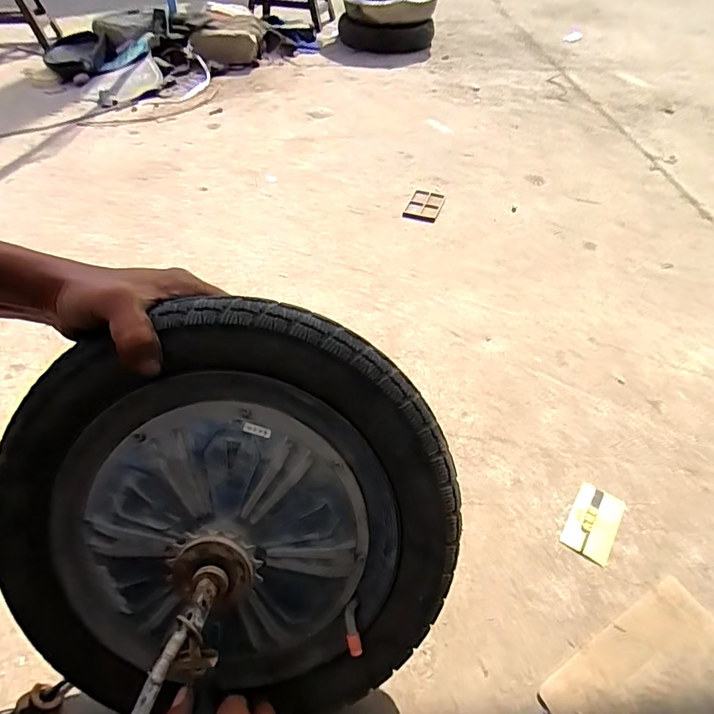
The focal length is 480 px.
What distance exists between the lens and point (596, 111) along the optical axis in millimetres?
1182

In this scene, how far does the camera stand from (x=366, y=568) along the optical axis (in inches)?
15.10

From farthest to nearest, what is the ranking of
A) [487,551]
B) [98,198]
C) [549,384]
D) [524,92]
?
1. [524,92]
2. [98,198]
3. [549,384]
4. [487,551]

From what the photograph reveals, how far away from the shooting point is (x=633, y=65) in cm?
140.1

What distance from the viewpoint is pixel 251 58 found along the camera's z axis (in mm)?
1327

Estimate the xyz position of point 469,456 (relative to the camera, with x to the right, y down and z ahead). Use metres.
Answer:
(0.137, 0.121, 0.590)

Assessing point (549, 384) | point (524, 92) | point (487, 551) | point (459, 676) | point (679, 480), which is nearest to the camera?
point (459, 676)

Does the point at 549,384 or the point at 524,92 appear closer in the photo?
the point at 549,384

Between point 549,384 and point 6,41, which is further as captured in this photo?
point 6,41

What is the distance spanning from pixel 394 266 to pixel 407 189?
8.83 inches

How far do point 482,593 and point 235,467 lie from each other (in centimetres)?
30.8

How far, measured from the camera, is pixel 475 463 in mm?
584

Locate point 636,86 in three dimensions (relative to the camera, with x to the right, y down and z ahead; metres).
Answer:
(0.748, -0.724, 1.292)

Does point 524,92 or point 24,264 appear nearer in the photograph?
point 24,264

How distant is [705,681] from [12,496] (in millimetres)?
597

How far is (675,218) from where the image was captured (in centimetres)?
90.8

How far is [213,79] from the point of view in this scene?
4.010ft

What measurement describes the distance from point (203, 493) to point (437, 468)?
16.7cm

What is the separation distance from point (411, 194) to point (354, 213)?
0.127 metres

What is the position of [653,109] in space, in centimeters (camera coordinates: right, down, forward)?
(73.3, -61.2, 119.2)

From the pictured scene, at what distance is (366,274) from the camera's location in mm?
790

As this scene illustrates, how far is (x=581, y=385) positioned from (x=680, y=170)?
2.172 feet

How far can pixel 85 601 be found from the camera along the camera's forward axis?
1.198 feet
